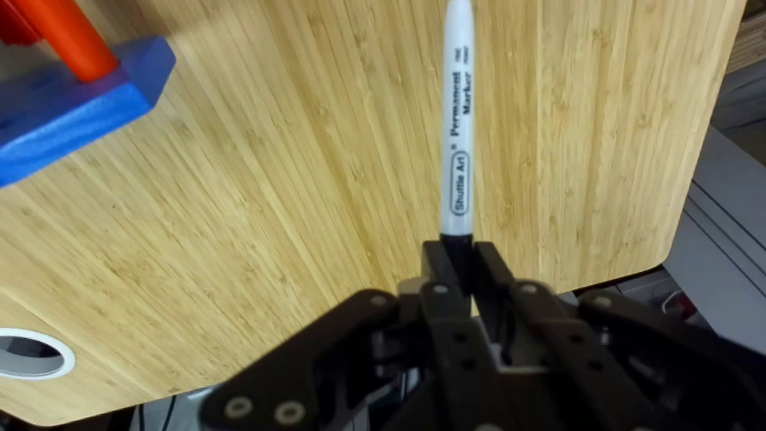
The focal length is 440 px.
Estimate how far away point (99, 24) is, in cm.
24.7
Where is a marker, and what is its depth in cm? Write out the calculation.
Position in the image: (458, 132)
Edges: (443, 140), (472, 140)
Span in the image = 472 − 443 = 29 px
True span ≈ 1.0 cm
Distance = focal length × true span / span in the image = 440 × 1.0 / 29 = 15.2 cm
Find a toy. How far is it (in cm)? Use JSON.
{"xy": [78, 120], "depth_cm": 18.2}
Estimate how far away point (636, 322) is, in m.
0.110
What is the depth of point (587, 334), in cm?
9.9
